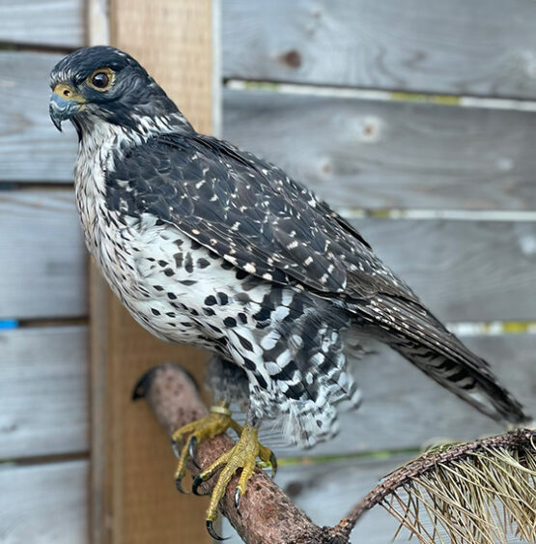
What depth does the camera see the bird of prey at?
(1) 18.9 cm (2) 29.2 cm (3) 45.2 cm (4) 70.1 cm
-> 4
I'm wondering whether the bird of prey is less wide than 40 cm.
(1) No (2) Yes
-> 2
